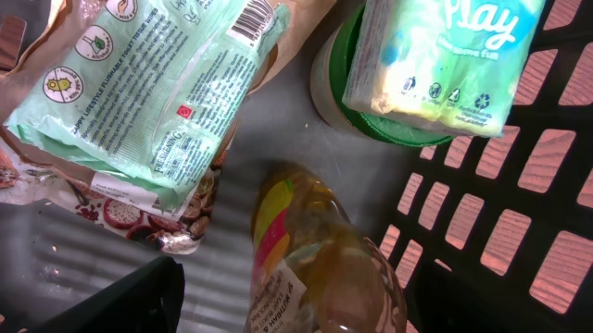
The end effector reaches the packet at (443, 49) with its fingertips after moving 4.3 cm to the right, 6.5 cm up and 2.3 cm forward.
The off-center distance of the bottle at (326, 289) from the gripper centerline is 0.8 cm to the right.
The bottle at (326, 289) appears at a camera distance of 7.6 cm.
